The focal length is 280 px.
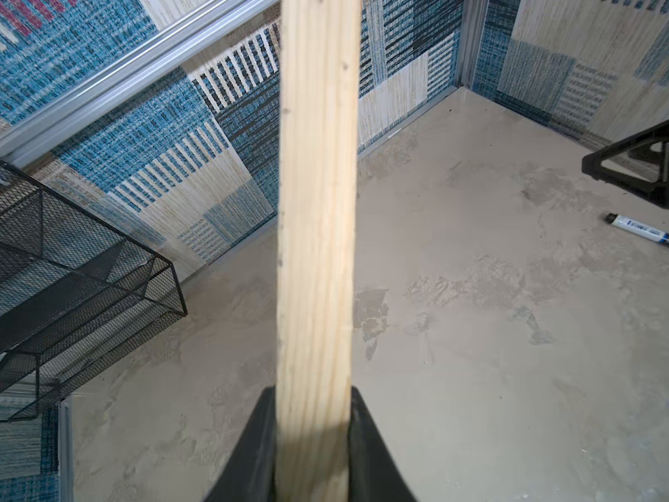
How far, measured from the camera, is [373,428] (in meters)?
0.076

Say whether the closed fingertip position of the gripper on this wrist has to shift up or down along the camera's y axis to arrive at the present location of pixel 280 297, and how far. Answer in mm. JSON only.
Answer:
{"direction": "up", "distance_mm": 37}

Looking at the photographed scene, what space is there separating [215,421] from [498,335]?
19.04 inches

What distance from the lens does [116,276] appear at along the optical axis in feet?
1.678

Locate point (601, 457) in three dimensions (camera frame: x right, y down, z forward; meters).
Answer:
(0.320, 0.232, 0.376)

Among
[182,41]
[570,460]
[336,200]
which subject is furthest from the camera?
[570,460]

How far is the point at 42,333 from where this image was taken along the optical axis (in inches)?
19.48

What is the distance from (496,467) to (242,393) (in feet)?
1.270

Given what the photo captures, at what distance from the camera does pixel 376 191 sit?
24.32 inches

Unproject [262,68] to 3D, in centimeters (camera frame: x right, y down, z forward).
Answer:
(-12.2, -28.6, 45.2)

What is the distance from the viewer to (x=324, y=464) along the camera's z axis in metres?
0.076

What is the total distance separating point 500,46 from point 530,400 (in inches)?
25.04

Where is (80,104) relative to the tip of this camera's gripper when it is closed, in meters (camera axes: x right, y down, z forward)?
(-0.285, -0.207, 0.200)

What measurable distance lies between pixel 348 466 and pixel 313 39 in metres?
0.103

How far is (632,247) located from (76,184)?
0.859 meters

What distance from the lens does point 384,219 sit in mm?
584

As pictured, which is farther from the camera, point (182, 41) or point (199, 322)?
point (199, 322)

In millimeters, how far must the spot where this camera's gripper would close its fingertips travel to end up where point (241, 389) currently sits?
469

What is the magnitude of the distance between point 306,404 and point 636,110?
718 mm

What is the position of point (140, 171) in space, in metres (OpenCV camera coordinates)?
(-0.327, -0.125, 0.442)

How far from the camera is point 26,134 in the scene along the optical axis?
0.932 feet

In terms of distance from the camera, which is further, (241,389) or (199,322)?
(199,322)

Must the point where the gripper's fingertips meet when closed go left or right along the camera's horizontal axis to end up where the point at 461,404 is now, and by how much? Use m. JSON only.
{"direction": "right", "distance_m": 0.188}

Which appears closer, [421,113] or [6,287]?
[6,287]

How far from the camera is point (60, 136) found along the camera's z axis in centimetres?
30.2

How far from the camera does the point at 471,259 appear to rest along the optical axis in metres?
0.511

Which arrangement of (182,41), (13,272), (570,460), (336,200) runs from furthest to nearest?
(13,272), (570,460), (182,41), (336,200)
